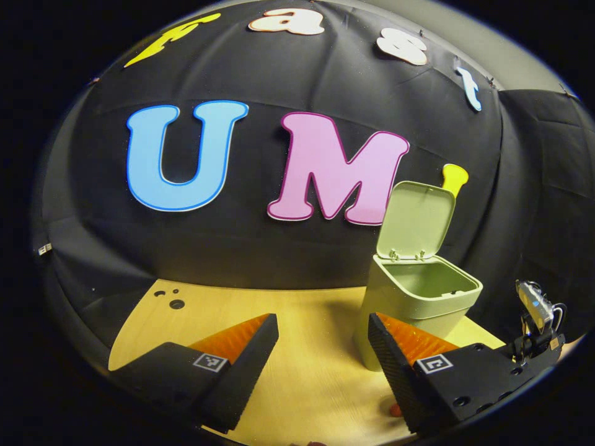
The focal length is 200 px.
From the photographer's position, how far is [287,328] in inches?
17.79

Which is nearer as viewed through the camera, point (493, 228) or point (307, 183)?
point (307, 183)

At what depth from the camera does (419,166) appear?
47.9cm

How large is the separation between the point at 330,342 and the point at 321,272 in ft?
0.811

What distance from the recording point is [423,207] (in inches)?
14.76

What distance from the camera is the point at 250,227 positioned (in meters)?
0.487

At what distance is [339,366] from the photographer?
1.065 feet

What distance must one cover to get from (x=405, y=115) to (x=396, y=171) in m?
0.196

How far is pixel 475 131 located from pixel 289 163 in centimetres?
73.9

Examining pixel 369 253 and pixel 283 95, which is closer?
pixel 283 95

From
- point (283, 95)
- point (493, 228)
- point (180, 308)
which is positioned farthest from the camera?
point (493, 228)

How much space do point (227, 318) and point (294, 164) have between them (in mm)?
481

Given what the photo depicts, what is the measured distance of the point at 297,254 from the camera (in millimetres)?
548

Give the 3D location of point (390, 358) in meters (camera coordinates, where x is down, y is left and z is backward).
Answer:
(0.084, -0.048, -0.075)

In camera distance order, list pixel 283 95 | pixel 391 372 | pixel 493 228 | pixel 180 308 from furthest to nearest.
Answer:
1. pixel 493 228
2. pixel 180 308
3. pixel 283 95
4. pixel 391 372

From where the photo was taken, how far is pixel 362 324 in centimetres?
37.8

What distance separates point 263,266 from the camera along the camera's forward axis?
55.4 cm

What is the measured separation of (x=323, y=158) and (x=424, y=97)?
16.81 inches

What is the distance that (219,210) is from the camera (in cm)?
45.3

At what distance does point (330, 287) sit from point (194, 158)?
0.590 meters

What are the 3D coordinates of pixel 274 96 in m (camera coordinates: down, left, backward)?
(-0.319, 0.061, -0.360)

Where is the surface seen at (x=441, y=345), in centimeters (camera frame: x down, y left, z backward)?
(7.9, -7.7, -6.8)
